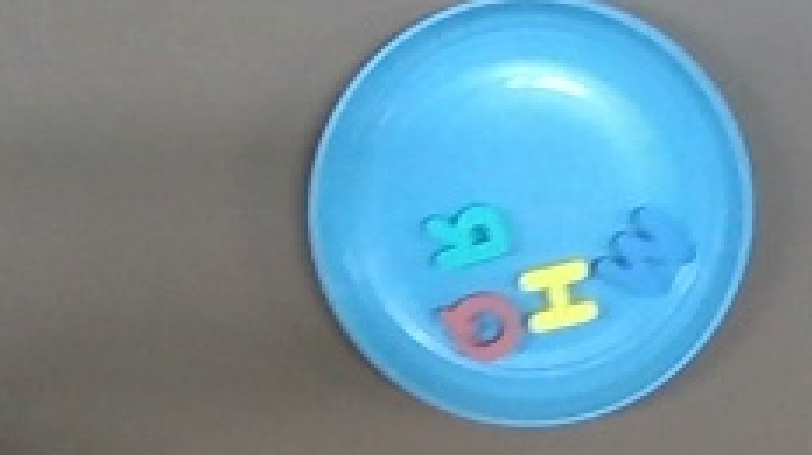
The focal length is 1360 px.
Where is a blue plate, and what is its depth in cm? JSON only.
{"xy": [530, 180], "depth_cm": 62.2}
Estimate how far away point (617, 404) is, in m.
0.62
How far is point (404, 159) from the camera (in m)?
0.62
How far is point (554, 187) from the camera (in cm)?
62.3
